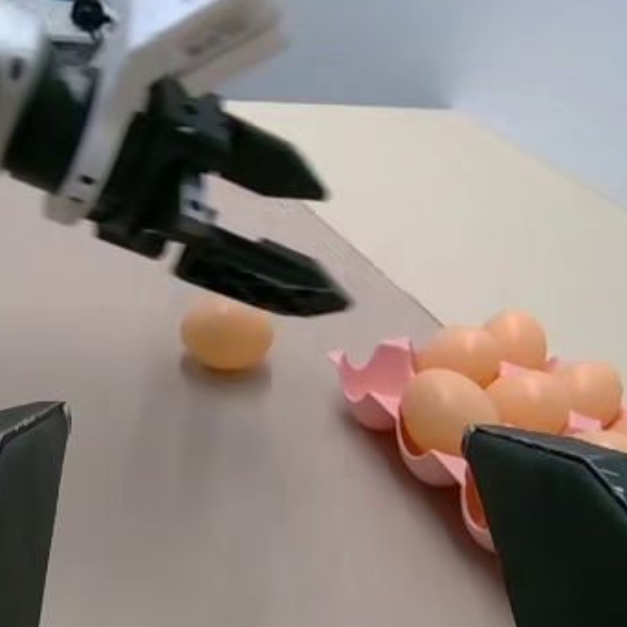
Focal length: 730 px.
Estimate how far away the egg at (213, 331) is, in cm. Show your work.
Real size ≈ 4.7 cm
Edge pixels: (183, 321), (268, 350)
Apparent size = √((268 − 183)² + (350 − 321)²) = 90 px
Distance from the camera = focal length × real size / apparent size = 730 × 4.7 / 90 = 38.1 cm
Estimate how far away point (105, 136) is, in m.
0.25
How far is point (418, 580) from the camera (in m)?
0.30
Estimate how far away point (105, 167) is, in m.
0.26
